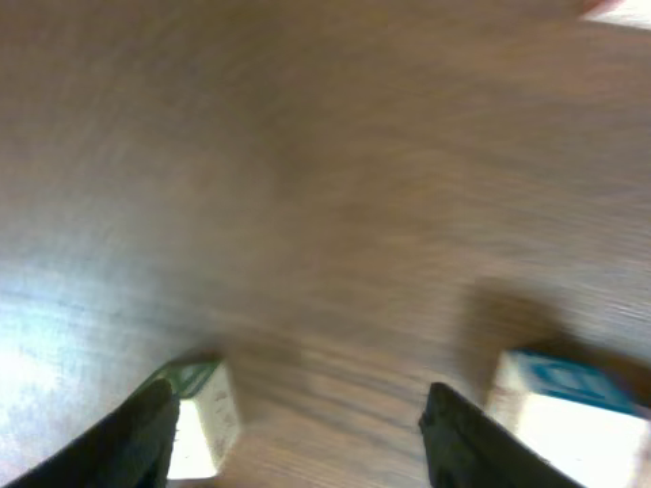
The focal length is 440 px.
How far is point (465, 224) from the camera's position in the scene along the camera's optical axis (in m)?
0.15

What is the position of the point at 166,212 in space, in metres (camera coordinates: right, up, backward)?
(-0.060, 0.012, -0.161)

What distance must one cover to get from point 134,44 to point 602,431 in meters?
0.19

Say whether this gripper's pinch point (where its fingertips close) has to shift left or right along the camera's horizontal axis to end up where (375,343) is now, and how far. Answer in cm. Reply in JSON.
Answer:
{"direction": "right", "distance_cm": 2.4}

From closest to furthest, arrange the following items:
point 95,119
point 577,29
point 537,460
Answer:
point 537,460 < point 577,29 < point 95,119

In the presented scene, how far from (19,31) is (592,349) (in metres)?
0.23

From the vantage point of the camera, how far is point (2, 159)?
0.541 feet

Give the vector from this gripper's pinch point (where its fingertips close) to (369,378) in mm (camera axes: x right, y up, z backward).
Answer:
(22, -15, -70)

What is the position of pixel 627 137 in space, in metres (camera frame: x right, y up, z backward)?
(0.090, 0.032, -0.137)

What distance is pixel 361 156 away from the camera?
0.485 feet

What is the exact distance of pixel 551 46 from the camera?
0.440ft

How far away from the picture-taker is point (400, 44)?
139 millimetres

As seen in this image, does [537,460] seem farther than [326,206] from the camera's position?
No

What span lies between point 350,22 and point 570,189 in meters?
0.09

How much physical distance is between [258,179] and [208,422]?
0.09 m

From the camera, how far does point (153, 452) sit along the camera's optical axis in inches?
3.15

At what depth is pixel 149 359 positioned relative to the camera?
175mm

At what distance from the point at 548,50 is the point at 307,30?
0.07 metres

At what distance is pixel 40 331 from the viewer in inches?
7.07

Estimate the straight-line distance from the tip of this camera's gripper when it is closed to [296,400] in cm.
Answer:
8.0

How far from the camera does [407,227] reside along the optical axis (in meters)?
0.15

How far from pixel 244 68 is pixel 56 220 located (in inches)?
3.79

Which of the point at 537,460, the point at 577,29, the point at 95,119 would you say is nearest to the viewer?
the point at 537,460

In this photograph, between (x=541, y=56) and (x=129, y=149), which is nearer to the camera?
(x=541, y=56)

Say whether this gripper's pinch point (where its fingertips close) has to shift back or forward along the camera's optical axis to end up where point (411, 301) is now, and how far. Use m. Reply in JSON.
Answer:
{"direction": "forward", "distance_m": 0.062}

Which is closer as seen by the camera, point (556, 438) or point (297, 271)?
point (556, 438)

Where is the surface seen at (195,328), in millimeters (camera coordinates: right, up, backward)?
(-51, -33, -169)
